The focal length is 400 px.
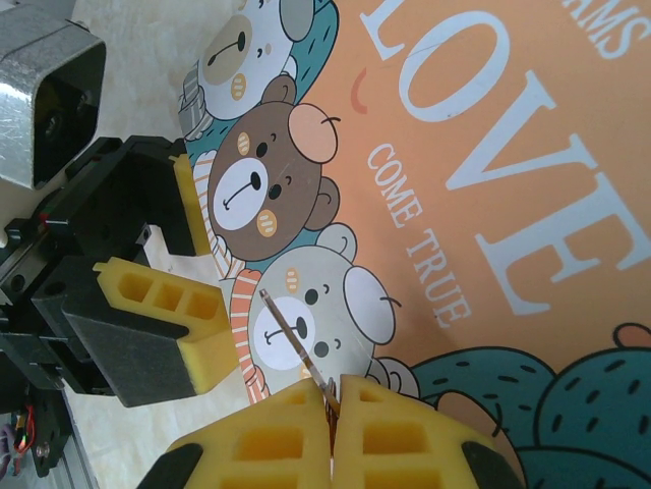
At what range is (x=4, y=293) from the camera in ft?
0.425

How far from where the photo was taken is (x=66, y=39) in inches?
4.58

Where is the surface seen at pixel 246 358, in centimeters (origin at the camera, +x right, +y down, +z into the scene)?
(-2.4, 3.3, 12.1)

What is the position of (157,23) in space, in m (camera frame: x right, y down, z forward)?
(-0.142, -0.189, 0.333)

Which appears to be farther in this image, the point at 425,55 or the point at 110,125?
the point at 110,125

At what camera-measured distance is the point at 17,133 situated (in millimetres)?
109

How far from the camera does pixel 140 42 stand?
0.349 m

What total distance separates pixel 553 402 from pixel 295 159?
3.32 inches

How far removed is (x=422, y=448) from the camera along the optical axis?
6.6 cm

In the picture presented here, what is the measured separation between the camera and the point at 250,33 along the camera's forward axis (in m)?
0.132

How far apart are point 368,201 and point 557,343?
50 mm

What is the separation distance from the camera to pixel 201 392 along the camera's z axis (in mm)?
142

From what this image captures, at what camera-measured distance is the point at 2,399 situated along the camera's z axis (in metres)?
0.386

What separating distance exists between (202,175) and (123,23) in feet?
1.099

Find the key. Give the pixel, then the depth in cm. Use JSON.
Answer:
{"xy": [292, 339], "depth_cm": 10.8}

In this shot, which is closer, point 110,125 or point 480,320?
point 480,320

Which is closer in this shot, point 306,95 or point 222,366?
point 306,95
